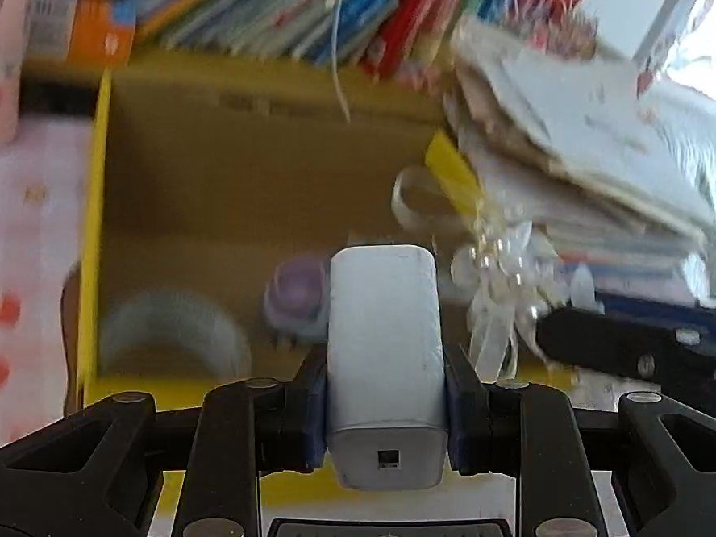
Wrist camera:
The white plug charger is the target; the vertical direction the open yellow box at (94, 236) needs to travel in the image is down.
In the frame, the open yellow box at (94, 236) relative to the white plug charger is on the left.
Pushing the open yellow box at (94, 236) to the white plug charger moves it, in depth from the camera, closer
